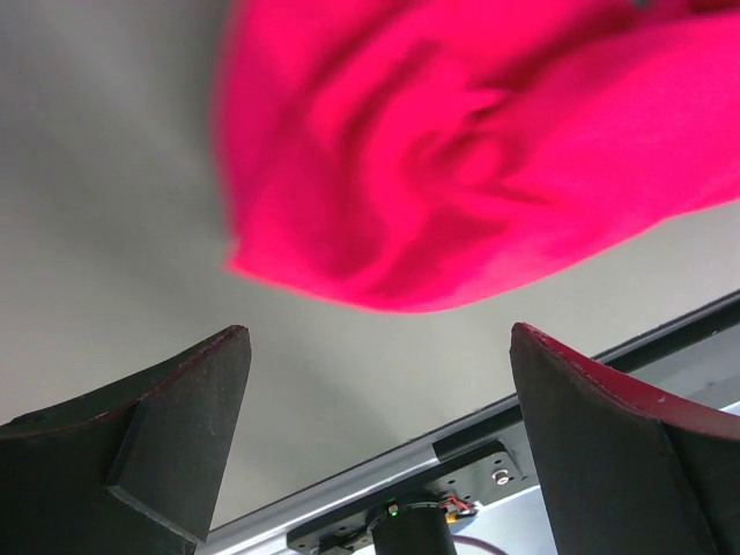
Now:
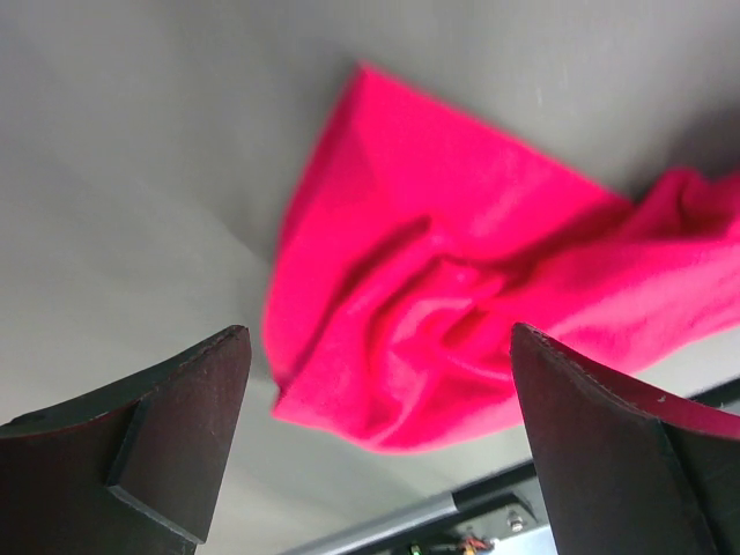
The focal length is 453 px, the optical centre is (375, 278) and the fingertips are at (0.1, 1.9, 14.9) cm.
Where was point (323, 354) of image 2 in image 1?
[289, 169]
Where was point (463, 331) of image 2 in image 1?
[454, 155]
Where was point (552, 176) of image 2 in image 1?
out of view
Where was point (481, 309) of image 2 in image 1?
[474, 126]
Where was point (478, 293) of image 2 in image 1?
[472, 101]
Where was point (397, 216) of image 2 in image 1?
out of view
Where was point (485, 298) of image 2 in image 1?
[479, 111]
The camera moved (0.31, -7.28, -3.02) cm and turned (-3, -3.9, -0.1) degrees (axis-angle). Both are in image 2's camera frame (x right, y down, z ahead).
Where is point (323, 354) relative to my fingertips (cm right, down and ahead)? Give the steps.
Same point in image 1: (289, 169)
Lens distortion: small
With the camera's turn undone = (289, 169) rotated by (3, 3.9, 0.1) degrees = (320, 145)
Shift in y = 145 - 354 = -209 px
Pixels from centre = 145 - 278 = -133 px
Depth = (focal length * move down - pixels from centre * move ahead) / shift = (453 * (-7.28) - (-133) * (-3.02)) / (-209) = (-3297.84 - 401.66) / (-209) = -3699.5 / (-209) = 17.7 cm
Right of the camera = (x - centre x) * depth / focal length = (323 - 375) * 17.7 / 453 = -2.0 cm
Down from the camera = (y - centre y) * depth / focal length = (354 - 278) * 17.7 / 453 = 3.0 cm
Offset = (right, down, depth) - fingertips = (-2.0, 3.0, 17.7) - (0.1, 1.9, 14.9) = (-2.1, 1.1, 2.8) cm
If I closed now, would that point be between the fingertips? no
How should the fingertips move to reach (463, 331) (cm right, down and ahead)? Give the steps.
Same point in image 1: (454, 155)
Lens distortion: small
With the camera's turn undone = (454, 155) rotated by (3, 3.9, 0.1) degrees = (488, 127)
Shift in y = 127 - 331 = -204 px
Pixels from centre = 127 - 278 = -151 px
Depth = (focal length * move down - pixels from centre * move ahead) / shift = (453 * (-7.28) - (-151) * (-3.02)) / (-204) = (-3297.84 - 456.02) / (-204) = -3753.86 / (-204) = 18.4 cm
Right of the camera = (x - centre x) * depth / focal length = (463 - 375) * 18.4 / 453 = 3.6 cm
Down from the camera = (y - centre y) * depth / focal length = (331 - 278) * 18.4 / 453 = 2.2 cm
Offset = (right, down, depth) - fingertips = (3.6, 2.2, 18.4) - (0.1, 1.9, 14.9) = (3.5, 0.3, 3.5) cm
If I closed now, would that point be between the fingertips? no
